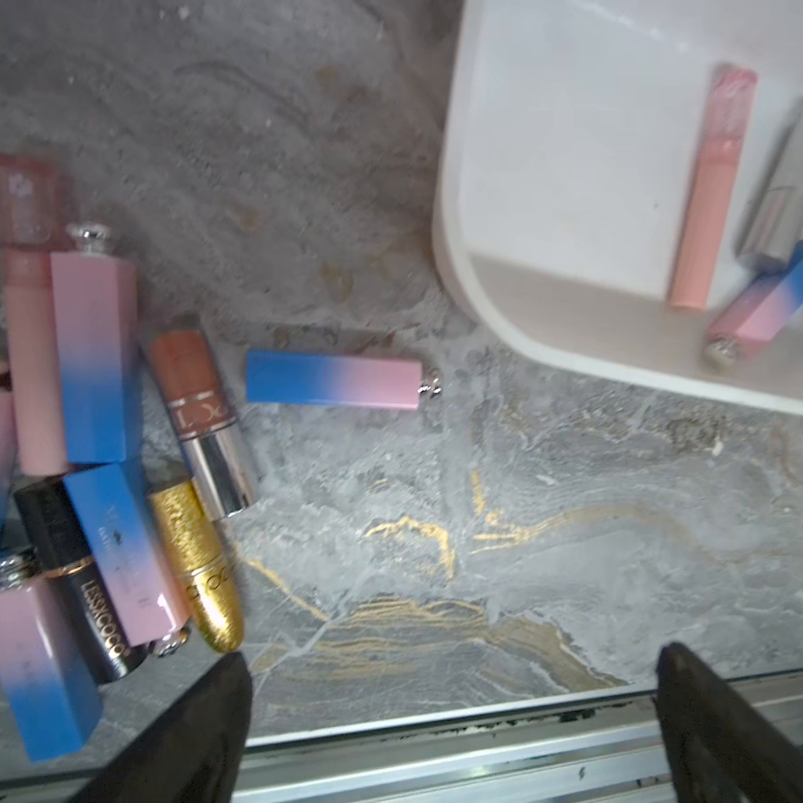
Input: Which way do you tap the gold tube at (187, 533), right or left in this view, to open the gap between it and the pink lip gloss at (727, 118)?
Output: Left
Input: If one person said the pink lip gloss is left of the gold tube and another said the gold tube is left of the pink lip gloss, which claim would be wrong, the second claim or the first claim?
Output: The first claim
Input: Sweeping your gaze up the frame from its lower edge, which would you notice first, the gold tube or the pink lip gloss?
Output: The gold tube
